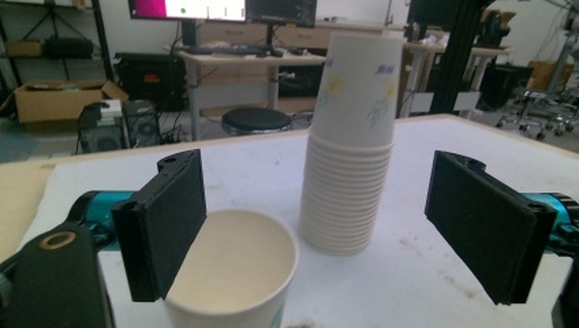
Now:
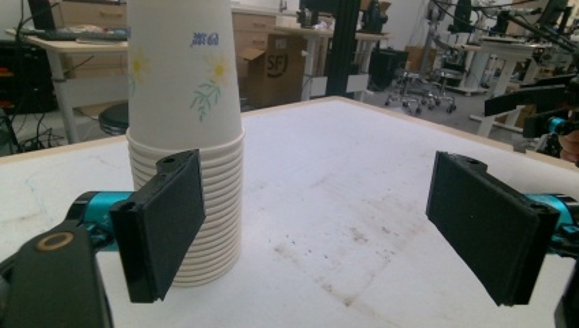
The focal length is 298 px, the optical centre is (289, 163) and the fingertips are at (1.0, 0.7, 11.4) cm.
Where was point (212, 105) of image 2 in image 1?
[381, 117]
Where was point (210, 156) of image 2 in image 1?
[372, 154]
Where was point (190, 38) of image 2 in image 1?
[376, 69]
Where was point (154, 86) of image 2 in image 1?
[343, 101]
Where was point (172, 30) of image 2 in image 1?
[364, 63]
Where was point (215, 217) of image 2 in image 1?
[363, 203]
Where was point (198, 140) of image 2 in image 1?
[366, 141]
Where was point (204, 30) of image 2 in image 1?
[386, 63]
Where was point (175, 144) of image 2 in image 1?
[348, 143]
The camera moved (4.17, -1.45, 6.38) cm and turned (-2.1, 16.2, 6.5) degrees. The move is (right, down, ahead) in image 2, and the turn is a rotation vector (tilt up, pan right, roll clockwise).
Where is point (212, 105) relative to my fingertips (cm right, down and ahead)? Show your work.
Same point in image 1: (381, 117)
Lens distortion: small
Corrected for the turn = (381, 117) rotated by (2.1, -16.2, -6.5) degrees = (288, 103)
Disparity in x = 288 - 212 = 76 px
Pixels from centre = 288 - 289 = -1 px
Depth = (focal length * move right - pixels from centre * move ahead) / disparity = (298 * 4.17 - (-1) * 6.38) / 76 = (1242.66 - (-6.38)) / 76 = 1249.04 / 76 = 16.4 cm
Right of the camera = (x - centre x) * depth / focal length = (212 - 289) * 16.4 / 298 = -4.2 cm
Down from the camera = (y - centre y) * depth / focal length = (105 - 163) * 16.4 / 298 = -3.2 cm
From the fingertips = (right, down, depth) - fingertips = (-4.2, -3.2, 16.4) - (1.0, 0.7, 11.4) = (-5.2, -3.9, 5.0) cm
Would the fingertips close on that exact spot? no
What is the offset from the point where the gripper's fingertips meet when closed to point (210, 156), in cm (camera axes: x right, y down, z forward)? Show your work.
Same point in image 1: (372, 154)
Lens distortion: small
Corrected for the turn = (372, 154) rotated by (2.1, -16.2, -6.5) degrees = (284, 139)
Disparity in x = 284 - 210 = 74 px
Pixels from centre = 284 - 289 = -5 px
Depth = (focal length * move right - pixels from centre * move ahead) / disparity = (298 * 4.17 - (-5) * 6.38) / 74 = (1242.66 - (-31.9)) / 74 = 1274.56 / 74 = 17.2 cm
Right of the camera = (x - centre x) * depth / focal length = (210 - 289) * 17.2 / 298 = -4.6 cm
Down from the camera = (y - centre y) * depth / focal length = (156 - 163) * 17.2 / 298 = -0.4 cm
From the fingertips = (right, down, depth) - fingertips = (-4.6, -0.4, 17.2) - (1.0, 0.7, 11.4) = (-5.6, -1.1, 5.8) cm
Would the fingertips close on that exact spot? no
